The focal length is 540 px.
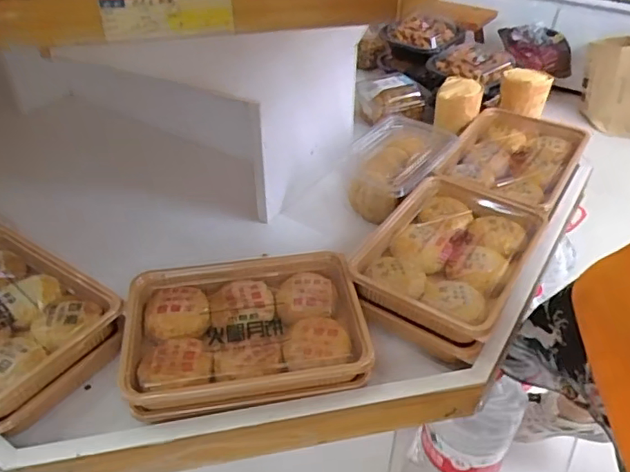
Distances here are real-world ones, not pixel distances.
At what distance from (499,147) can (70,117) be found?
89.6 cm

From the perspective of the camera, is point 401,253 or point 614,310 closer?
point 614,310

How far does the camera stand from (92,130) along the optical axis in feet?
3.950

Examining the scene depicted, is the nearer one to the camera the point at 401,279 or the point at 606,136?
the point at 401,279

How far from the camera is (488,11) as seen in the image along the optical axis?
2.122 meters

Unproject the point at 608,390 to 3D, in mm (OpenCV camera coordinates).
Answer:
(291, 153, 532)

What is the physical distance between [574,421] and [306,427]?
2.015 feet

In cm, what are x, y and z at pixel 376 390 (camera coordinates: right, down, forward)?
(6.6, 16.6, 57.6)

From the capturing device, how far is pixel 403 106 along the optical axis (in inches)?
41.51

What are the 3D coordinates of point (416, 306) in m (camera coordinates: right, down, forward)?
(0.118, 0.082, 0.622)

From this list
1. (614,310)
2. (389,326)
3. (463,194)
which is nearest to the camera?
(614,310)

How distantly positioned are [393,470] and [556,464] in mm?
308

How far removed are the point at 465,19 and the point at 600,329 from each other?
1.853m

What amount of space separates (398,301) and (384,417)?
0.133m

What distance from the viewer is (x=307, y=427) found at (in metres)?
0.568

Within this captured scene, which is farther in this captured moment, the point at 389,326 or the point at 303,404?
the point at 389,326

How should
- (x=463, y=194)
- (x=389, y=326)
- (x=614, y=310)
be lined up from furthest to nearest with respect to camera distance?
(x=463, y=194)
(x=389, y=326)
(x=614, y=310)

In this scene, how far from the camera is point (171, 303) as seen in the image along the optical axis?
64.2cm

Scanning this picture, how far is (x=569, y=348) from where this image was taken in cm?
63.0

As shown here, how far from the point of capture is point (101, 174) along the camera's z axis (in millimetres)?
1318

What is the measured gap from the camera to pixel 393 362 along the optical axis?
65.0 cm

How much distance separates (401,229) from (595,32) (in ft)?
5.821

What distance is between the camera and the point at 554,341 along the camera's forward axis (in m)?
0.652
